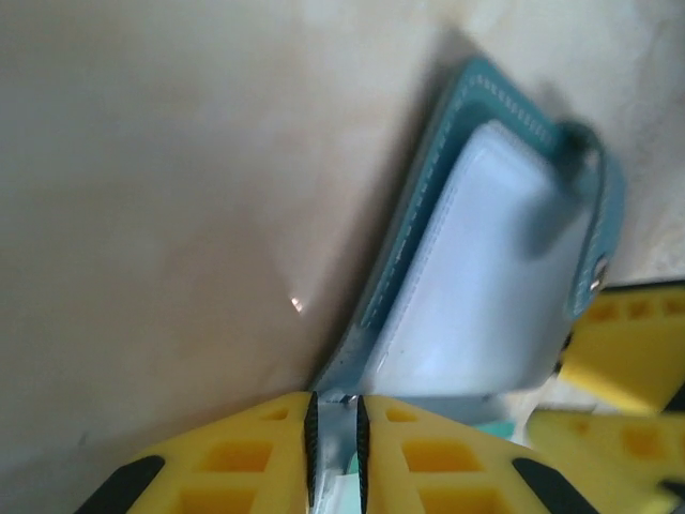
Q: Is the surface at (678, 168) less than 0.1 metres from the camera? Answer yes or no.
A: No
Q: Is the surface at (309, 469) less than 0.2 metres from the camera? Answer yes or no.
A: Yes
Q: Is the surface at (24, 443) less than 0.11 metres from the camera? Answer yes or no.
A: Yes
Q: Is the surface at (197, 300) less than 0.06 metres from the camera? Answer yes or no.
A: No
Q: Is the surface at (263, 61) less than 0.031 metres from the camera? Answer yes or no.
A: No
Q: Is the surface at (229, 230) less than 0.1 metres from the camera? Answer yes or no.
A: Yes
